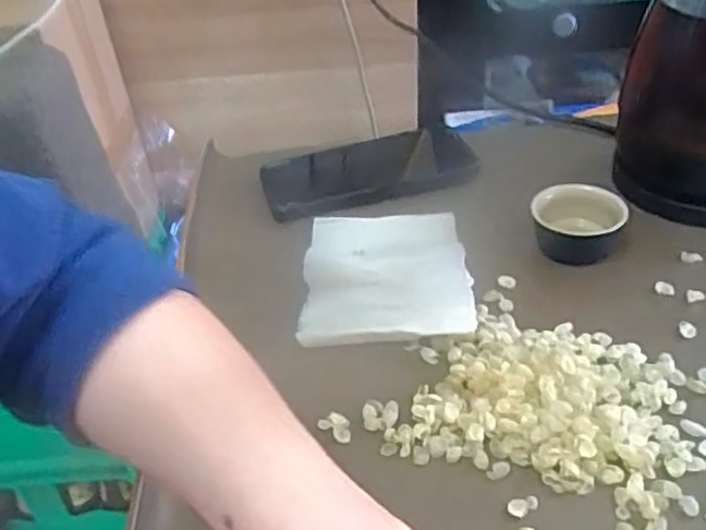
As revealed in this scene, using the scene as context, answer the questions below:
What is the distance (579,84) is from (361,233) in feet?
2.51

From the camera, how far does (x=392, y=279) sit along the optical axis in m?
0.42

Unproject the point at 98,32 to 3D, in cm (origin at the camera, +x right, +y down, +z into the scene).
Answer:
(-30.8, -28.2, 84.7)

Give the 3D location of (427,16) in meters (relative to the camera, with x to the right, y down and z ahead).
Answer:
(0.113, -0.374, 1.055)

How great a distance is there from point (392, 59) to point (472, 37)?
0.18 meters

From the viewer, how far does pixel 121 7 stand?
0.88 m

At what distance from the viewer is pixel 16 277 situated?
0.25 metres

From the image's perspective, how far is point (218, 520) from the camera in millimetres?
228

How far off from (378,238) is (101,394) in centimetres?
24.9

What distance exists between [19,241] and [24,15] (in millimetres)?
544

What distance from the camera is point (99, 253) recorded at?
0.29 metres

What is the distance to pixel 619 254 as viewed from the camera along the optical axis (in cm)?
45.9

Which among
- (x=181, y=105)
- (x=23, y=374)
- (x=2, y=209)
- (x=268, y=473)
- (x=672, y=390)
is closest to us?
(x=268, y=473)

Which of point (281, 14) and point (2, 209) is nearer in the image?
point (2, 209)

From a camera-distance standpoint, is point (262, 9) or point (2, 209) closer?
point (2, 209)

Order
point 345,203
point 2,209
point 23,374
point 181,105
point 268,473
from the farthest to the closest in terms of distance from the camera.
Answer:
point 181,105
point 345,203
point 23,374
point 2,209
point 268,473

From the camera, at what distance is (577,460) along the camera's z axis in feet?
1.06

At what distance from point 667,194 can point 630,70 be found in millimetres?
97

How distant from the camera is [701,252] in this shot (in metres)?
0.45

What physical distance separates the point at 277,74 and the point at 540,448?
2.343 feet

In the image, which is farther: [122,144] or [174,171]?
[174,171]

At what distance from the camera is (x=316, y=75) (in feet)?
3.04

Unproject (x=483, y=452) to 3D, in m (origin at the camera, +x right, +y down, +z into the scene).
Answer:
(0.063, 0.090, 0.336)
